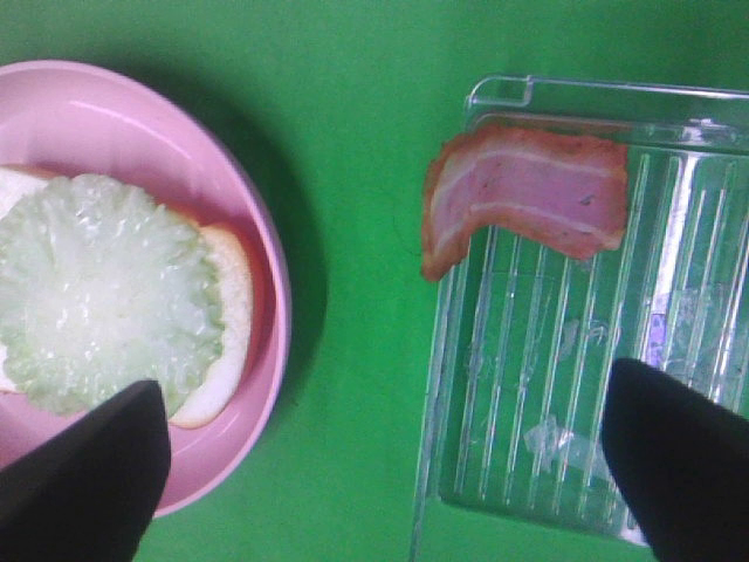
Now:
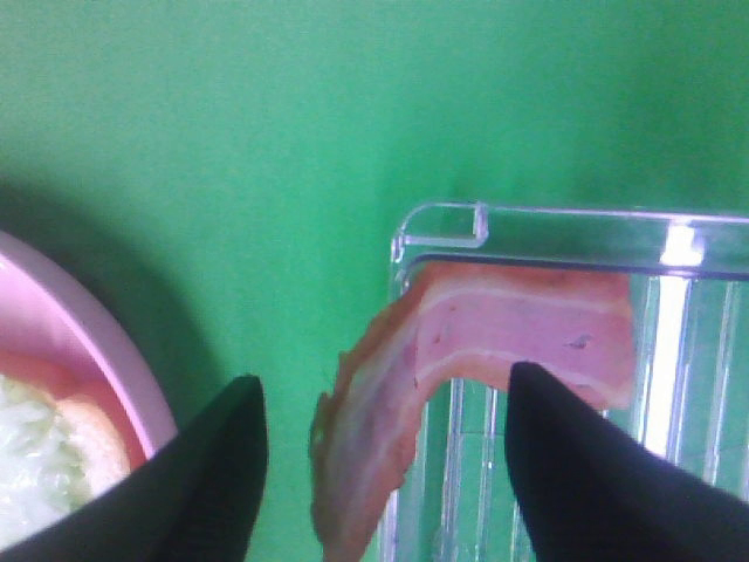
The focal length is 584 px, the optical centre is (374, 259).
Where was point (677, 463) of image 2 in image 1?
[651, 296]
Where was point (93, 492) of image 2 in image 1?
[221, 294]
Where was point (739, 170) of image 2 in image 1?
[714, 77]
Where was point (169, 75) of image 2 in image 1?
out of view
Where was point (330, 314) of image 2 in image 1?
[400, 179]
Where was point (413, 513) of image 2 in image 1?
[453, 328]
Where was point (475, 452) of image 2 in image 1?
[502, 286]
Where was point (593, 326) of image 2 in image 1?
[598, 186]
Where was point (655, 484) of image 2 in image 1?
on the gripper
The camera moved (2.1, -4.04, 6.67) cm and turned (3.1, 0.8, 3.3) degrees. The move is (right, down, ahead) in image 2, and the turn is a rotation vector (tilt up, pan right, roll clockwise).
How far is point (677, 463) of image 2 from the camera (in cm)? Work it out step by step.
Same point in image 1: (651, 296)
Lens distortion: small
With the camera's turn undone = (651, 296) rotated by (-3.1, -0.8, -3.3) degrees = (645, 312)
Parallax in y = 312 - 463 = -151 px
Pixels from centre = 312 - 259 = 53 px
Depth = (focal length · move down - pixels from centre · move ahead) / parallax = (584 · (-4.04) - 53 · 6.67) / (-151) = (-2359.36 - 353.51) / (-151) = -2712.87 / (-151) = 18.0 cm
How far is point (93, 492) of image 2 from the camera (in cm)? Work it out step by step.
Same point in image 1: (221, 294)
Lens distortion: small
With the camera's turn undone = (221, 294) rotated by (-3.1, -0.8, -3.3) degrees = (215, 335)
Parallax in y = 335 - 492 = -157 px
Pixels from centre = 335 - 259 = 76 px
Depth = (focal length · move down - pixels from centre · move ahead) / parallax = (584 · (-4.04) - 76 · 6.67) / (-157) = (-2359.36 - 506.92) / (-157) = -2866.28 / (-157) = 18.3 cm
